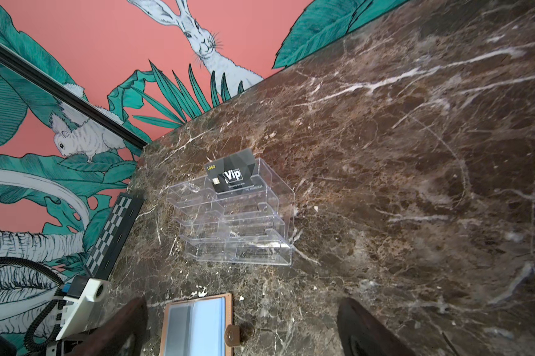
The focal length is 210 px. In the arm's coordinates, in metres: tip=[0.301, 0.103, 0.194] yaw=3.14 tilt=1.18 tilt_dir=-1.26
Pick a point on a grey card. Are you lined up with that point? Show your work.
Grey card: pixel (229, 172)
Where the gripper would land, going straight down: (347, 329)
Offset right in the image ≈ -0.082 m
Offset up in the image ≈ 0.169 m
Image right, in the arm's axes = (cos(yaw), sin(yaw)) = (cos(3.14), sin(3.14)) = (-1.000, 0.002)
Image up, in the arm's axes = (-sin(yaw), cos(yaw)) = (-0.002, -1.000)
Move = offset right * image right + offset up * image up = -0.082 * (-1.000, 0.002) + 0.169 * (-0.002, -1.000) = (0.082, -0.169) m
New position = tip + move = (0.301, 0.103) + (0.082, -0.169) = (0.383, -0.066) m
Distance to move = sqrt(0.082^2 + (-0.169)^2) = 0.188 m
Lined up (within 0.02 m)? 0.188 >= 0.02, so no
